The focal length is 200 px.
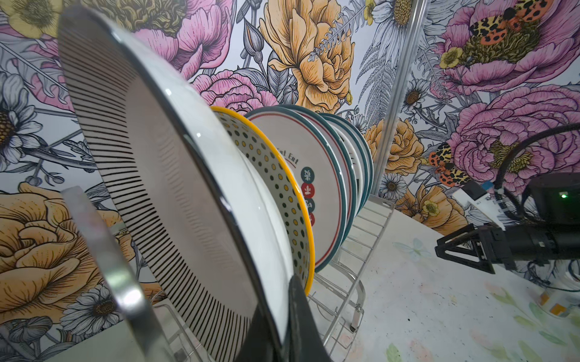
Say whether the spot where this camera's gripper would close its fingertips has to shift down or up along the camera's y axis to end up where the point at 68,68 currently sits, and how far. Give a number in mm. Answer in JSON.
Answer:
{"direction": "up", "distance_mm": 106}

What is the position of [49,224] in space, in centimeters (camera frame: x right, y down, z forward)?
(-38.0, 7.7, 33.2)

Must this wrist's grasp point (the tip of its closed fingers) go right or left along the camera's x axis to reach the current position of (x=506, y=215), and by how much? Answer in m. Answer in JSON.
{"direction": "right", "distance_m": 0.415}

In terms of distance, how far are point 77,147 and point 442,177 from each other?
1043mm

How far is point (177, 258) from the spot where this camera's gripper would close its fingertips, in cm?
13.9

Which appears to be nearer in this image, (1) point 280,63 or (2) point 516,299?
(1) point 280,63

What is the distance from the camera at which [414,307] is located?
0.517 m

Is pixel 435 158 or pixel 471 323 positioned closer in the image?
pixel 471 323

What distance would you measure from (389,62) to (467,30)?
0.220 meters

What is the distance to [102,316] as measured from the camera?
436 millimetres

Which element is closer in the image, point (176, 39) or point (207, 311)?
point (207, 311)

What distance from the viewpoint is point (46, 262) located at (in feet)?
1.139

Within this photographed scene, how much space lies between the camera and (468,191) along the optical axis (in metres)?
0.401

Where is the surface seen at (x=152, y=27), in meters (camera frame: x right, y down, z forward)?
(-0.209, -0.220, 0.326)

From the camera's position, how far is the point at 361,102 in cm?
72.9

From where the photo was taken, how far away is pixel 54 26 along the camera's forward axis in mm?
268

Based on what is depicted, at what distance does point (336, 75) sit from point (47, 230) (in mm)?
712

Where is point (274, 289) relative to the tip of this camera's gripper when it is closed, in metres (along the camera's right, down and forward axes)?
(-0.002, -0.016, -0.028)

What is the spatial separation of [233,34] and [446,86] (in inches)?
28.89

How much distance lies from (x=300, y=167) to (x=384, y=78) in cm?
71.3

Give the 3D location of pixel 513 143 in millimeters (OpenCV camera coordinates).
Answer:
(698, -87, 616)

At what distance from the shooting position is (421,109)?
0.782m

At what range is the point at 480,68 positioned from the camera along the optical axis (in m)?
0.633

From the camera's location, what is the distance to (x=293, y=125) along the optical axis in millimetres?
228

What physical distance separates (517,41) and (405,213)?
63.0 centimetres

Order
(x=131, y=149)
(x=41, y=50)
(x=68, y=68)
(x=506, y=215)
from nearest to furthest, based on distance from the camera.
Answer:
(x=68, y=68), (x=131, y=149), (x=41, y=50), (x=506, y=215)

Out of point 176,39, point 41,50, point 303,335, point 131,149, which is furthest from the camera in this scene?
point 176,39
